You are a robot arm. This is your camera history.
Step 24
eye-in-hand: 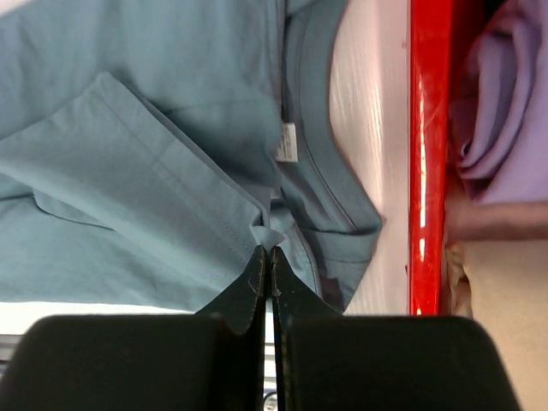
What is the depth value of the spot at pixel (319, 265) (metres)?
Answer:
~0.247 m.
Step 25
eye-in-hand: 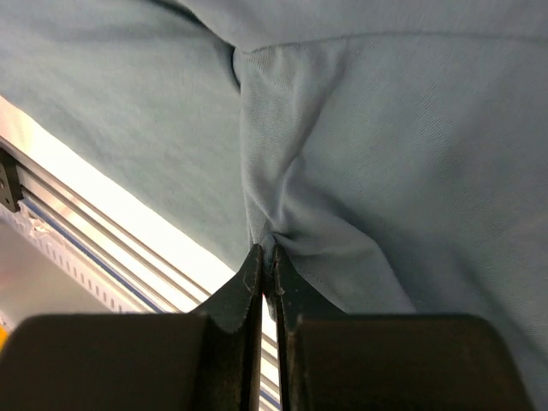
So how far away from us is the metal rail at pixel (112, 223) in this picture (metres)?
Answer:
~0.270 m.
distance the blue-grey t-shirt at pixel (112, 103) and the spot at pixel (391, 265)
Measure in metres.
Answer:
~0.170 m.
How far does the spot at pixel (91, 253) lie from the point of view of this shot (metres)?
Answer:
~0.311 m.
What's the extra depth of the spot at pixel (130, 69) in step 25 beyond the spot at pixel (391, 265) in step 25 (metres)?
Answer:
~0.022 m.
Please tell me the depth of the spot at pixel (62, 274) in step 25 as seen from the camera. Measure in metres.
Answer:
~0.372 m.
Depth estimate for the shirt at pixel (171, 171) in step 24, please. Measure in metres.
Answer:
~0.216 m.
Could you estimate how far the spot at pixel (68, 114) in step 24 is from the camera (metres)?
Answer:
~0.230 m.
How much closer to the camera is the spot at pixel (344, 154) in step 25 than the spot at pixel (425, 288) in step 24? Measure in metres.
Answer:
0.032 m.
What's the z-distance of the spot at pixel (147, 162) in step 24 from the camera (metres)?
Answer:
~0.219 m.
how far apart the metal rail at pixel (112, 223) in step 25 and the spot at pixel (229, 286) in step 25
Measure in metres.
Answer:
~0.210 m.
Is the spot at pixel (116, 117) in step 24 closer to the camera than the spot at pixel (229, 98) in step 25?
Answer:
Nope.
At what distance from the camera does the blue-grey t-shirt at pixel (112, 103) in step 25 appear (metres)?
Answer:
~0.187 m.
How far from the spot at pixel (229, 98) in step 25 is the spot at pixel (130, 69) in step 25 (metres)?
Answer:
~0.060 m.
